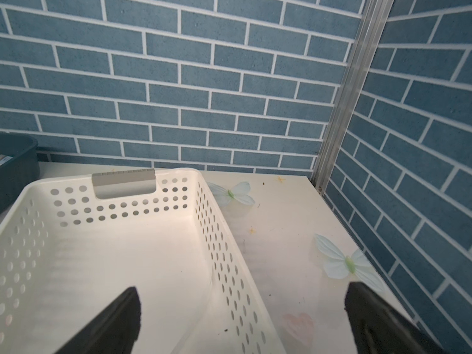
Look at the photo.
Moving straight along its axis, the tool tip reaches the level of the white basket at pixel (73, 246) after 156 mm.
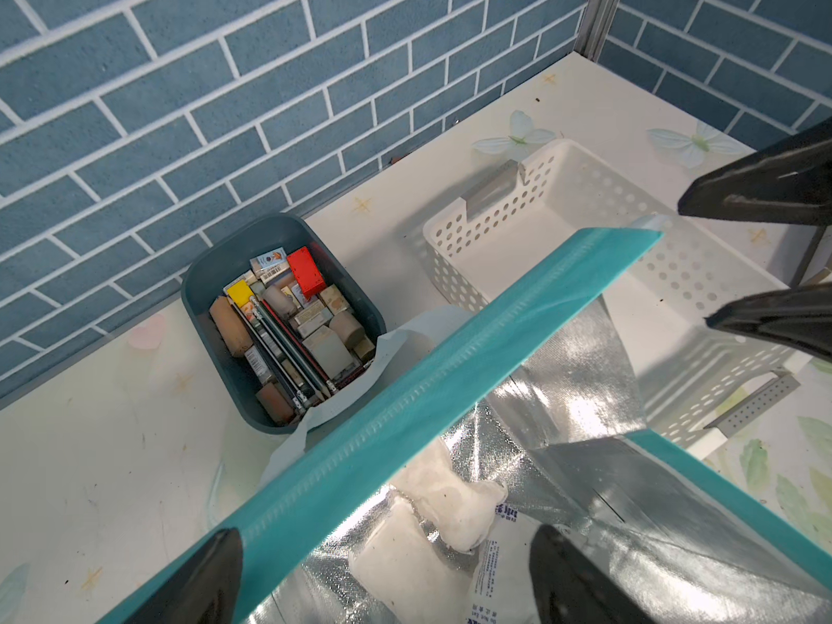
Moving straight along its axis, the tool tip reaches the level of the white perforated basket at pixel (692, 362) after 254 mm.
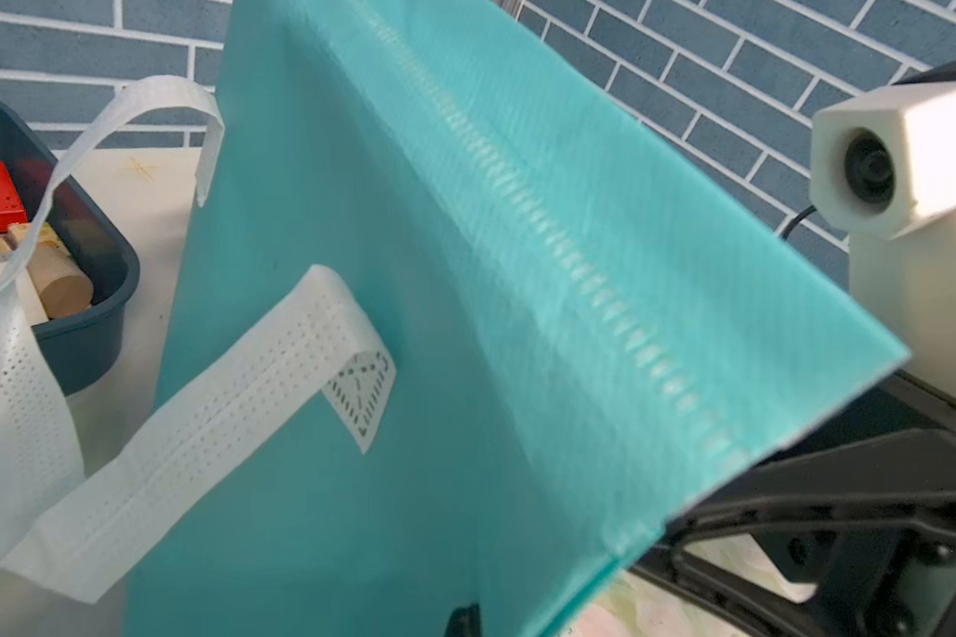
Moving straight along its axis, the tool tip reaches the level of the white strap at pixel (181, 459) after 36 mm.
